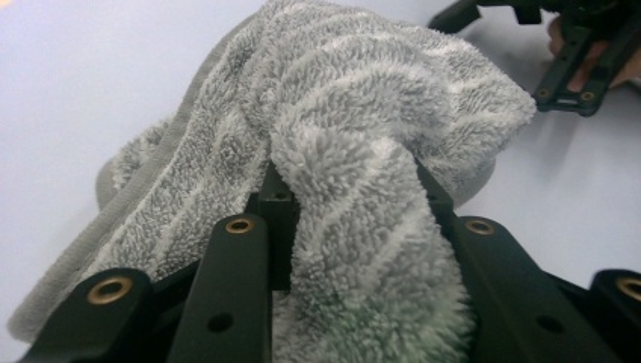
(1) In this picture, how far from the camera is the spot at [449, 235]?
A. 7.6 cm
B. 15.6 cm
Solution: A
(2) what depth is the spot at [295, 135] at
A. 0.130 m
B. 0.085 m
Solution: B
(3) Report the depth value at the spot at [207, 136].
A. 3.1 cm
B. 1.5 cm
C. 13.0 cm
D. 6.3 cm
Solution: C
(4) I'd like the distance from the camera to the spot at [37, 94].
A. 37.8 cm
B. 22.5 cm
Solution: B
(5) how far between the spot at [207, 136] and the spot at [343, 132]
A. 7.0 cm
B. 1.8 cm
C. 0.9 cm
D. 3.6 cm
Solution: A
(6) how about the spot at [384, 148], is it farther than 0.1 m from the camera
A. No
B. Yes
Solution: A
